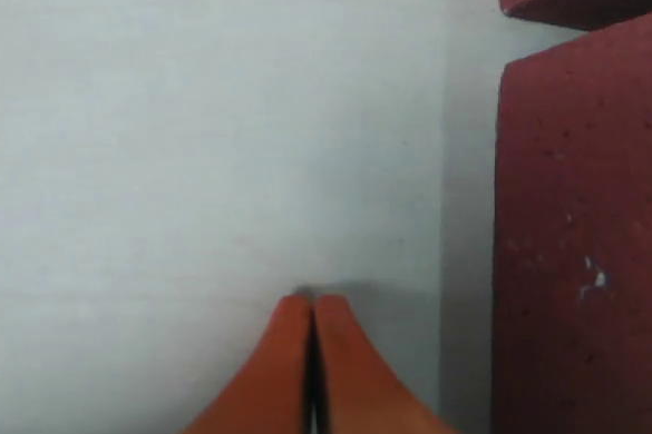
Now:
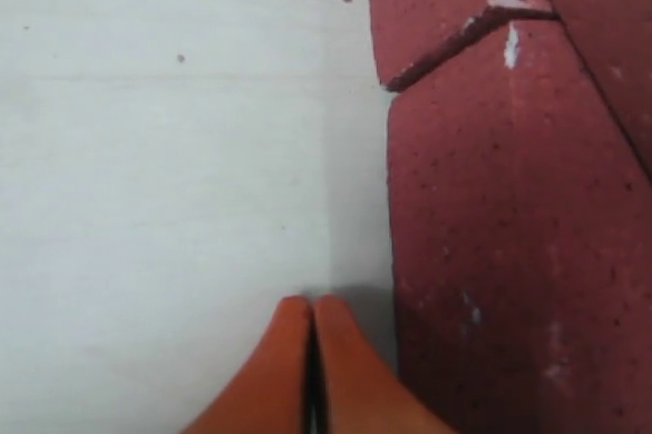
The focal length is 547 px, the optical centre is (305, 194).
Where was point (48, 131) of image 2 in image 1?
[206, 27]
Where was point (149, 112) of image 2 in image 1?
[295, 17]
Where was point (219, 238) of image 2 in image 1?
[350, 145]
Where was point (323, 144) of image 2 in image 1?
[446, 62]
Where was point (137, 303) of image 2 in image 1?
[280, 198]
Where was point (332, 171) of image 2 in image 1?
[452, 90]
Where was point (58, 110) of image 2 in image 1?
[215, 7]
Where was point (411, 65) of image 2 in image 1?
out of view
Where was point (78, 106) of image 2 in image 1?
[232, 4]
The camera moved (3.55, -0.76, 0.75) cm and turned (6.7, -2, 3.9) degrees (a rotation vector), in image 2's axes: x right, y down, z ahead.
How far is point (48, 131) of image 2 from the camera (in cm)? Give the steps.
In image 1: (206, 27)
Lens distortion: small
With the camera's turn undone = (206, 27) rotated by (-6.7, 2, -3.9) degrees = (219, 102)
Parallax in x = 219 - 48 = 171 px
Pixels from centre = 219 - 305 = -86 px
Depth = (focal length · move right - pixels from centre · move ahead) / parallax = (547 · 3.55 - (-86) · 0.75) / 171 = (1941.85 - (-64.5)) / 171 = 2006.35 / 171 = 11.7 cm
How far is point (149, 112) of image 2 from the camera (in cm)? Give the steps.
In image 1: (295, 17)
Lens distortion: small
With the camera's turn undone = (295, 17) rotated by (-6.7, 2, -3.9) degrees = (305, 86)
Parallax in x = 305 - 149 = 156 px
Pixels from centre = 305 - 305 = 0 px
Depth = (focal length · move right - pixels from centre · move ahead) / parallax = (547 · 3.55 - 0 · 0.75) / 156 = (1941.85 - 0) / 156 = 1941.85 / 156 = 12.4 cm
